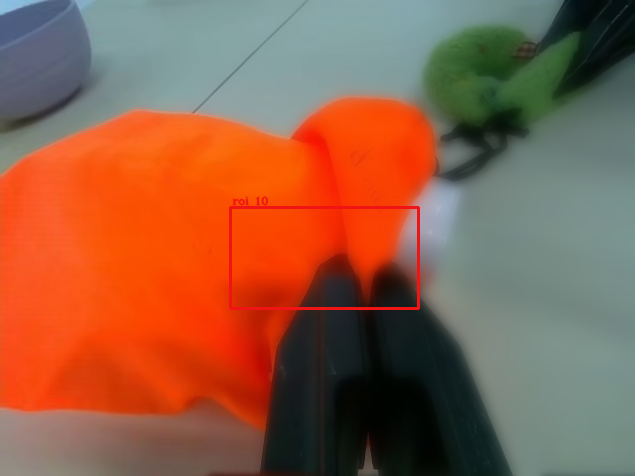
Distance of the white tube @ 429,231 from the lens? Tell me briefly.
About 10.5 centimeters.

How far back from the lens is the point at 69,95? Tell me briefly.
Estimated at 31.8 centimeters.

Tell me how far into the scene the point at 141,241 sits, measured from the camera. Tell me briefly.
Its depth is about 10.9 centimeters.

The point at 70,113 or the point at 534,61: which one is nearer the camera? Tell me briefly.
Going with the point at 534,61.

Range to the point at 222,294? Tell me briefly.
10.1 centimeters or so.

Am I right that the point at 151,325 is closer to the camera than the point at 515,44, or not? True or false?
true

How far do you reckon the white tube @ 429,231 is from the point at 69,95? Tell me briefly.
Straight line: 33.8 centimeters.

